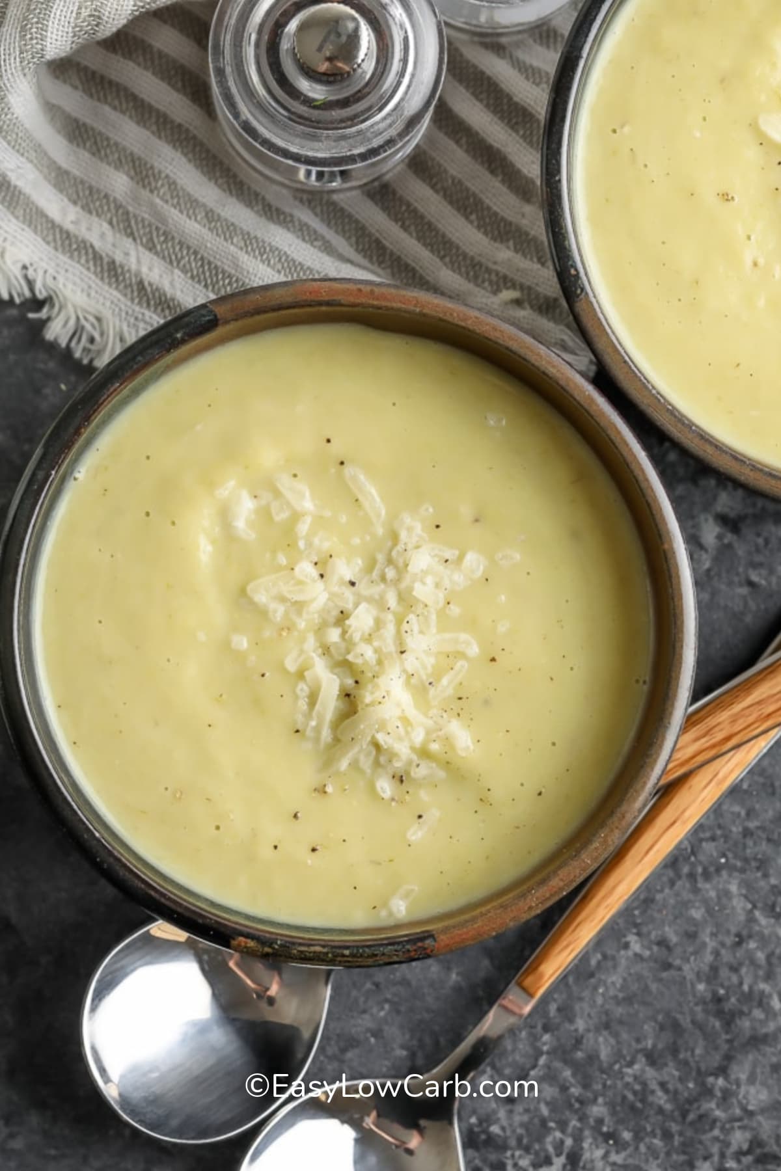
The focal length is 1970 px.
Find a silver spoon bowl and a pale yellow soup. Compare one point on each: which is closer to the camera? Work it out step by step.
Silver spoon bowl: at (197, 1033), depth ≈ 41.2 cm
Pale yellow soup: at (342, 624), depth ≈ 35.8 cm
Comparison: 35.8 < 41.2
Closer: pale yellow soup
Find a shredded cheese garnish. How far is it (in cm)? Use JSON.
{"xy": [371, 637], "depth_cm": 35.7}
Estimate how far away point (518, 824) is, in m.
0.37
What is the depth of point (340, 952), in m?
0.36
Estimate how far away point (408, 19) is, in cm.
41.3
